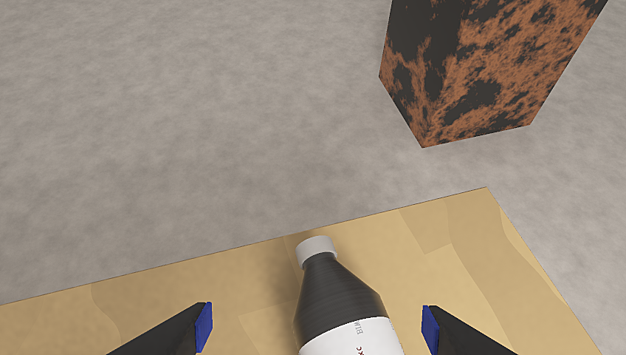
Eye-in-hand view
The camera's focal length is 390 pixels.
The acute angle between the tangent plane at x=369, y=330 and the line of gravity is 72°.
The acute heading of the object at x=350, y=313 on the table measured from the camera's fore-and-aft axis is 18°.
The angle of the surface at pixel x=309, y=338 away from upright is 40°.
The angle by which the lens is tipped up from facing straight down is 38°.
